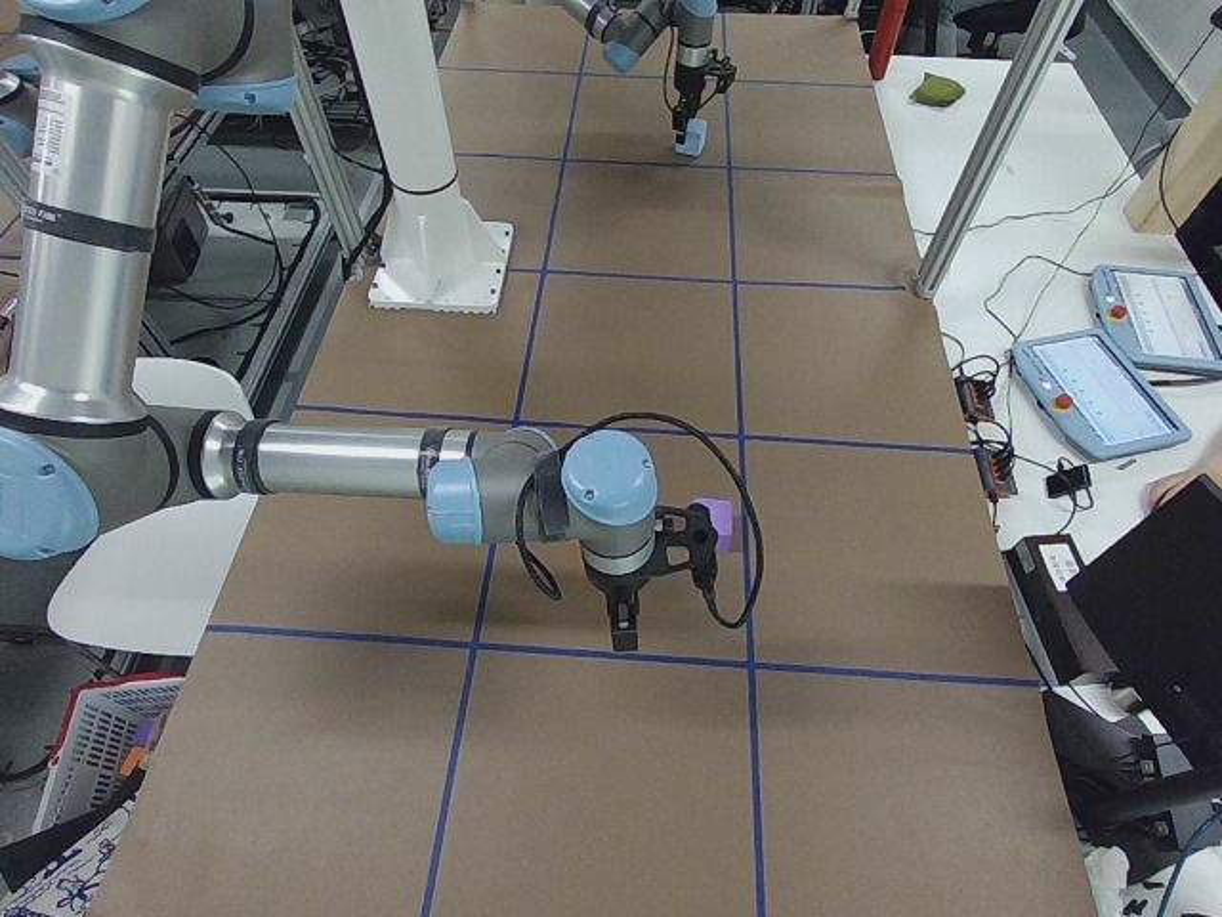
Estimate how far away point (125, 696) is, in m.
1.64
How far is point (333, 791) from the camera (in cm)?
91.0
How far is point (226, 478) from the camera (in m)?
0.72
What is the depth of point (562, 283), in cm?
145.4
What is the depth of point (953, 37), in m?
3.08
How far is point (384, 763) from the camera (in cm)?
92.9
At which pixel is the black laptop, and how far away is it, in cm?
(1152, 600), 86.8 cm
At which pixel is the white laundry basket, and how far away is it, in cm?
(109, 726), 165.7 cm
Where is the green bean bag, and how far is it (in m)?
(938, 90), 2.036 m
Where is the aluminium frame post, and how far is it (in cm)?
(1047, 33), 101.7 cm
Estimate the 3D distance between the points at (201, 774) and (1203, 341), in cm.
196.4
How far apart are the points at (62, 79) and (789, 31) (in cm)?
204.2
